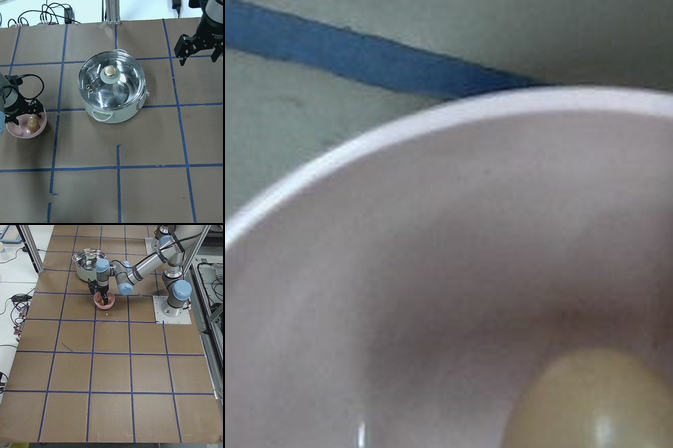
From this vantage point, how far off is point 376,430?
From where the picture was taken, point 376,430 is about 7.9 inches away.
Tell me how far into the scene point 388,101 sits, measured from the camera.
The scene depth at point 388,101 is 7.9 inches.
Which of these two is further from the camera: point 657,38, point 643,117?
Seen from the camera, of point 657,38 and point 643,117 the further one is point 657,38.
